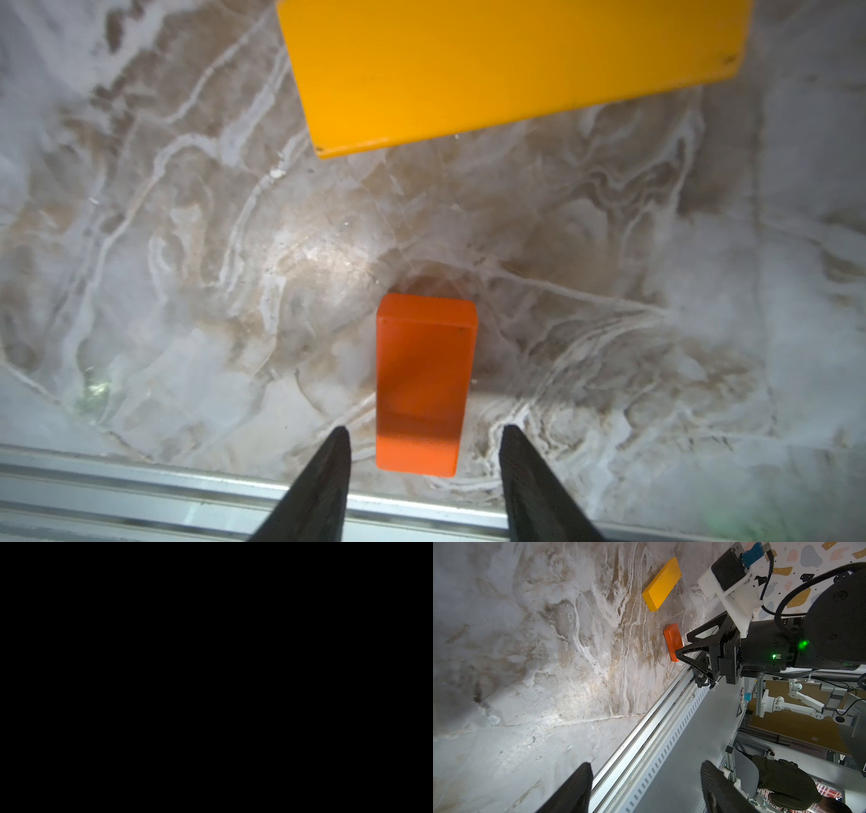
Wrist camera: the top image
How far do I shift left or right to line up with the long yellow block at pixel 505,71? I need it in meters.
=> Right by 0.016 meters
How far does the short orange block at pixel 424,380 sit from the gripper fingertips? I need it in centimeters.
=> 1.9 centimeters
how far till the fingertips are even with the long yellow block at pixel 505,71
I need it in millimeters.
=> 10 millimeters
